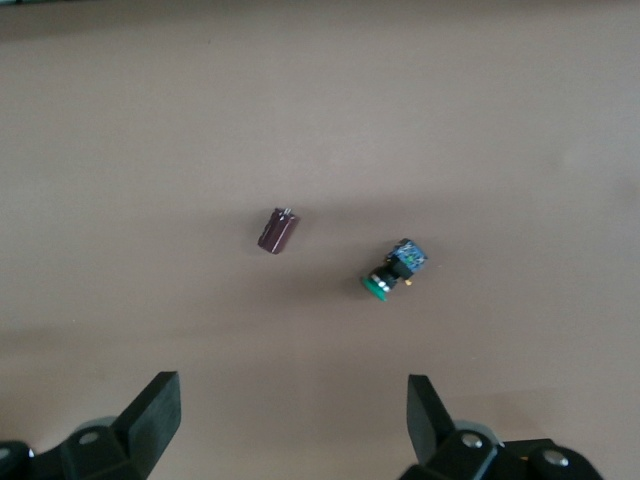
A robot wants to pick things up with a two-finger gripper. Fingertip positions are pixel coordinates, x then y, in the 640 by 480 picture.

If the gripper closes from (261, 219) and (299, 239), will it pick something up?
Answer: Yes

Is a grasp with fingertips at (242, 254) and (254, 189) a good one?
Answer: No

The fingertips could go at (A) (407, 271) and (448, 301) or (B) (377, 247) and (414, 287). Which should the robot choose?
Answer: B

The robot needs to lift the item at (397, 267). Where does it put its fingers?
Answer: [[377, 252], [412, 285]]

